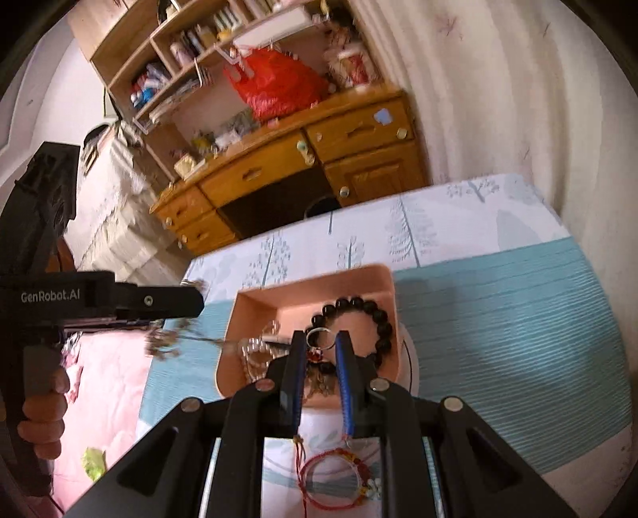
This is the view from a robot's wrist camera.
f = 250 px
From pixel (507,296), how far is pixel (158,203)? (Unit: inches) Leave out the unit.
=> 50.1
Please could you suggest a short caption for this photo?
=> Gripper reaching toward a tray of jewellery
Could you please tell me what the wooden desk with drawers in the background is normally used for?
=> Working, writing and storing things
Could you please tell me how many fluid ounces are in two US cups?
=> There are 16 US fluid ounces in two US cups.
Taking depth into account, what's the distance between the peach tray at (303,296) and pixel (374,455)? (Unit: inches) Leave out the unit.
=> 7.0
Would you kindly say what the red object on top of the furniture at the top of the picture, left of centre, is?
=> It is a red plastic bag.
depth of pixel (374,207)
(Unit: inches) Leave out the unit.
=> 13.6
